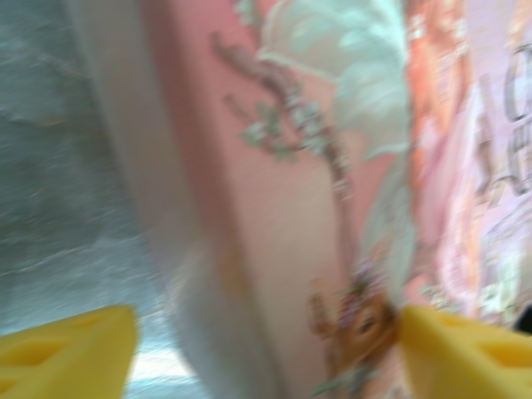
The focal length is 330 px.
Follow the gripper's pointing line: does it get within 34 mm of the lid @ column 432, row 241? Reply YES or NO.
NO
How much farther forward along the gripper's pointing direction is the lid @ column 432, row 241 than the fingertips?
11 mm
